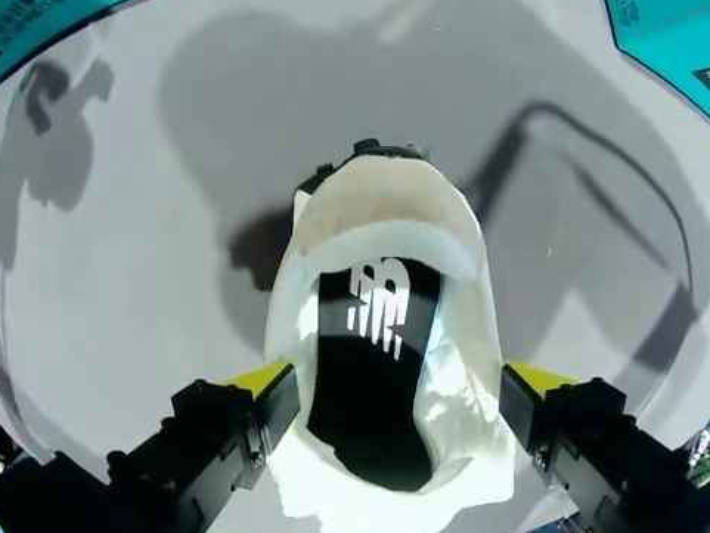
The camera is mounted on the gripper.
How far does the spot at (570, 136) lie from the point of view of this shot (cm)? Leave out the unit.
17.3
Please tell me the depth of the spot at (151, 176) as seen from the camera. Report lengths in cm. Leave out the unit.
17.3
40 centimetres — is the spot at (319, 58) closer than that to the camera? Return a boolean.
True
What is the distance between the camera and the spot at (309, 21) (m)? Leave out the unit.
0.155
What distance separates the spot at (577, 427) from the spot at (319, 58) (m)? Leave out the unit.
0.213
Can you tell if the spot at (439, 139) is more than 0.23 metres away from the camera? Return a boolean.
False
